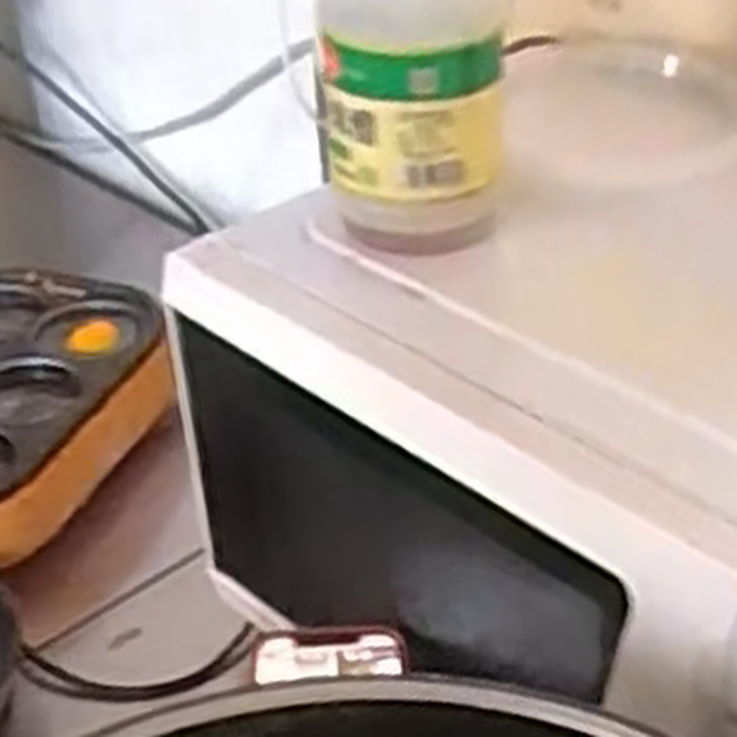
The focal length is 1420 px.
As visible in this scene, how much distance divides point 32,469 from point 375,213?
35.8 centimetres

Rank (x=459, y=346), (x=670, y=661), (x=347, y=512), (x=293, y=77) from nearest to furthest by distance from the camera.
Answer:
(x=670, y=661) → (x=459, y=346) → (x=347, y=512) → (x=293, y=77)

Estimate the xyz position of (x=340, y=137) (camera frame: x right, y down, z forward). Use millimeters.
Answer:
(-13, -111, 706)

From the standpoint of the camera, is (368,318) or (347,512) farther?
(347,512)

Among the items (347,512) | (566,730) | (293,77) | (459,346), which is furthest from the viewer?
(293,77)

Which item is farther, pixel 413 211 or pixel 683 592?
pixel 413 211

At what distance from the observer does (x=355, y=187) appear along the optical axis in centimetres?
72.4

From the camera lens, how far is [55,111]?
151.9 centimetres

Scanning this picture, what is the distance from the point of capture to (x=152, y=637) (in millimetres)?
910

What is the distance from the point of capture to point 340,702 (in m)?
0.507

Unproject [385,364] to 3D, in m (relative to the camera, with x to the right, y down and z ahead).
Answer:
(0.008, -0.001, 0.671)

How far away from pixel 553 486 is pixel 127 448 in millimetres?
546

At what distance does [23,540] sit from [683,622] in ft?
1.805

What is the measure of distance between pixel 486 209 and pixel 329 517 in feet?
1.137

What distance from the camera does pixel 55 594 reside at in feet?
3.142

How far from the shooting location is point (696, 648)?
1.762ft

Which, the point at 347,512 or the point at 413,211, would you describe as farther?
the point at 347,512

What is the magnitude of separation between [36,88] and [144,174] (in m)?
0.153

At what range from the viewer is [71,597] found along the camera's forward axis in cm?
95.0

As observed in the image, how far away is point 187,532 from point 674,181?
41.9cm

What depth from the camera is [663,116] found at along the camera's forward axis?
2.687ft

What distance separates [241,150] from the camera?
1.367 m

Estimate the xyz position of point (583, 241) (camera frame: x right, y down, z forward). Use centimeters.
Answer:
(11.2, -6.6, 74.8)
